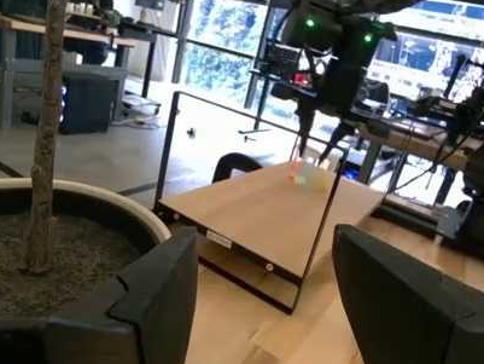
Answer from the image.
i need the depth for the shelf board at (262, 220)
Approximately 49.5 centimetres.
